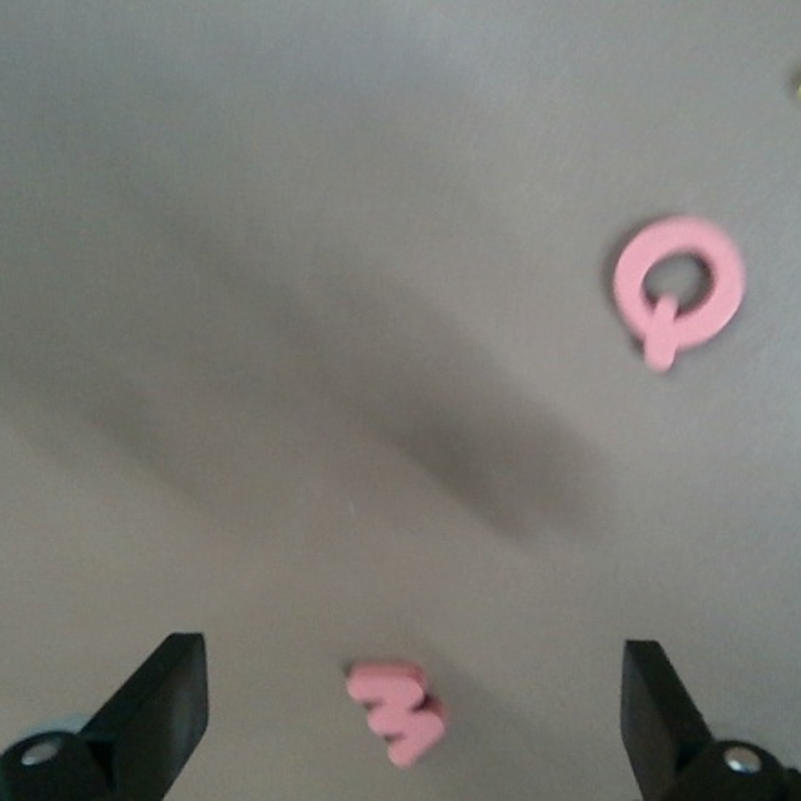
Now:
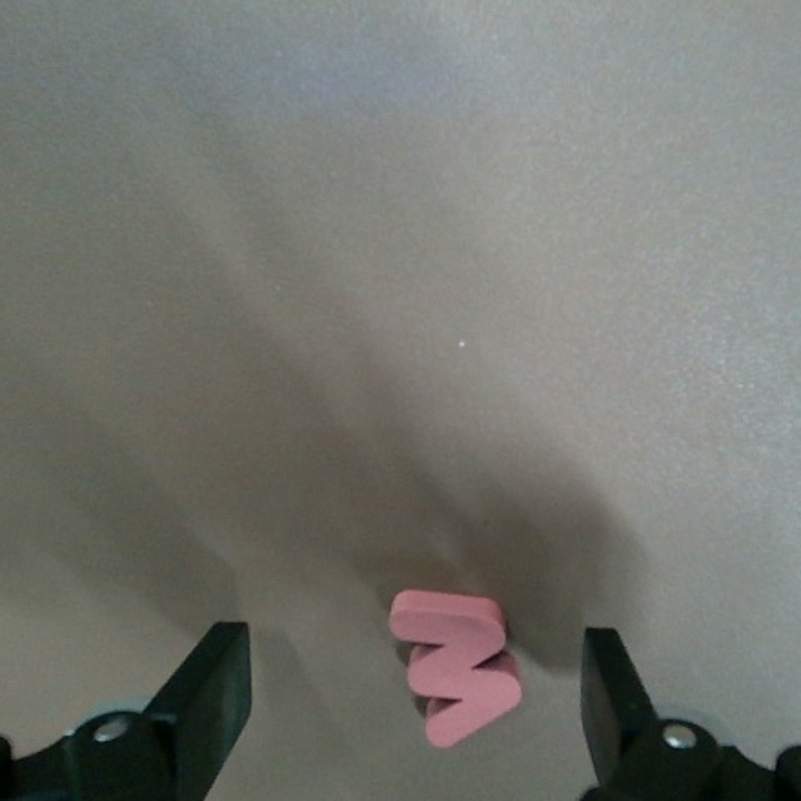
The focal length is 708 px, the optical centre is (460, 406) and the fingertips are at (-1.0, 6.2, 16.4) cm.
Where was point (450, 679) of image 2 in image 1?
[395, 723]
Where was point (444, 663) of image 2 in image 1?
[389, 713]
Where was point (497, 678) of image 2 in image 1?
[426, 718]
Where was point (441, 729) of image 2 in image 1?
[395, 756]
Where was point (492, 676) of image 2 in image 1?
[422, 717]
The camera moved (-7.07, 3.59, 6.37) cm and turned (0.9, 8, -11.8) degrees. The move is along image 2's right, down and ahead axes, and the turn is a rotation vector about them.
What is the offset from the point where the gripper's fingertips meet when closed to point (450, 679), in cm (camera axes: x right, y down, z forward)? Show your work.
In image 1: (395, 723)
Lens distortion: small
Corrected for the turn = (395, 723) rotated by (-0.9, -8, 11.8) degrees = (225, 715)
Shift in x = 225 − 450 = -225 px
Pixels from centre = 225 − 460 = -235 px
Depth = (focal length × move right − pixels from centre × move ahead) ÷ shift = (708 × (-7.07) − (-235) × 6.37) ÷ (-225) = (-5005.56 − (-1496.95)) ÷ (-225) = -3508.61 ÷ (-225) = 15.6 cm
Right of the camera = (x − centre x) × depth ÷ focal length = (450 − 460) × 15.6 ÷ 708 = -0.2 cm
Down from the camera = (y − centre y) × depth ÷ focal length = (679 − 406) × 15.6 ÷ 708 = 6.0 cm
From the fingertips = (right, down, depth) − fingertips = (-0.2, 6.0, 15.6) − (-1.0, 6.2, 16.4) = (0.8, -0.2, -0.8) cm
Between the fingers? yes
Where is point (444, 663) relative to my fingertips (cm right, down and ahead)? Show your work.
In image 1: (389, 713)
Lens distortion: small
Corrected for the turn = (389, 713) rotated by (-0.9, -8, 11.8) degrees = (221, 704)
Shift in x = 221 − 444 = -223 px
Pixels from centre = 221 − 460 = -239 px
Depth = (focal length × move right − pixels from centre × move ahead) ÷ shift = (708 × (-7.07) − (-239) × 6.37) ÷ (-223) = (-5005.56 − (-1522.43)) ÷ (-223) = -3483.13 ÷ (-223) = 15.6 cm
Right of the camera = (x − centre x) × depth ÷ focal length = (444 − 460) × 15.6 ÷ 708 = -0.4 cm
Down from the camera = (y − centre y) × depth ÷ focal length = (663 − 406) × 15.6 ÷ 708 = 5.7 cm
From the fingertips = (right, down, depth) − fingertips = (-0.4, 5.7, 15.6) − (-1.0, 6.2, 16.4) = (0.6, -0.5, -0.8) cm
Between the fingers? yes
